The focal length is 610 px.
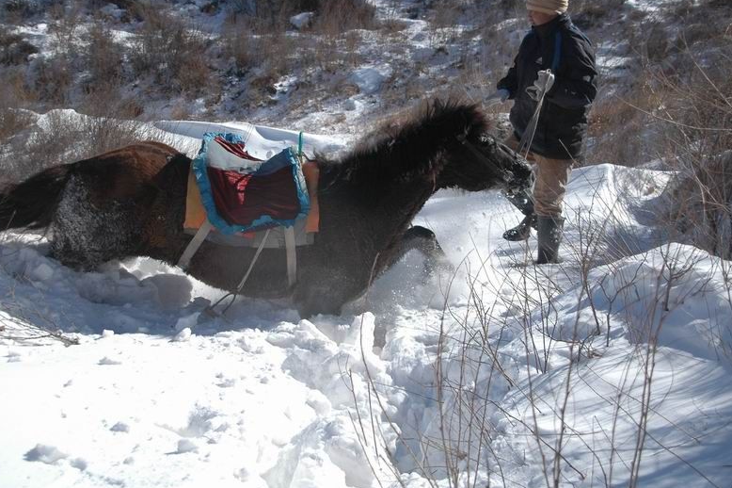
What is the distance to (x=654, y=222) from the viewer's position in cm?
446

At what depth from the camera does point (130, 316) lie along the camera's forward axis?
382 cm

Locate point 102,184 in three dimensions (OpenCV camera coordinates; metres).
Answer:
(-1.70, -0.39, 3.90)

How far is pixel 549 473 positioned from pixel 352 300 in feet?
7.17

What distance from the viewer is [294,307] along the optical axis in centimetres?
400

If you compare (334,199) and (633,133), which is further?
(633,133)

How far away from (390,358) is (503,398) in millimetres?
814

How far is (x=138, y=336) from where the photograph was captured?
343 cm

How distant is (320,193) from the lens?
156 inches

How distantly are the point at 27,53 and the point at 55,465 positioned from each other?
17.8 meters

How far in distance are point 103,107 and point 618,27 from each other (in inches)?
457

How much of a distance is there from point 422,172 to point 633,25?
1242 cm

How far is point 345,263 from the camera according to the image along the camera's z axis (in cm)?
392

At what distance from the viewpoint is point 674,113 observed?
5032mm

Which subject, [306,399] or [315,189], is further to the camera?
[315,189]

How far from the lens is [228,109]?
1459 centimetres

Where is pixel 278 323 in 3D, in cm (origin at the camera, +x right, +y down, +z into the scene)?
(-54, 49, 379)

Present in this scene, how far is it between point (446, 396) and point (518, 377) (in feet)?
1.07

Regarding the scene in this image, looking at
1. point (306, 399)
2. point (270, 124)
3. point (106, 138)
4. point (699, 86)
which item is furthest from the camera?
point (270, 124)

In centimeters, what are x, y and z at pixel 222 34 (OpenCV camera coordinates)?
(-409, -597, 1713)

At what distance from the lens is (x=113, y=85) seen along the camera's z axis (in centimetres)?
1462

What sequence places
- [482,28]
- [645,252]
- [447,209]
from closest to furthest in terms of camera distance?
[645,252] < [447,209] < [482,28]

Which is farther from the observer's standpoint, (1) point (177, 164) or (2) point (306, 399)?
(1) point (177, 164)
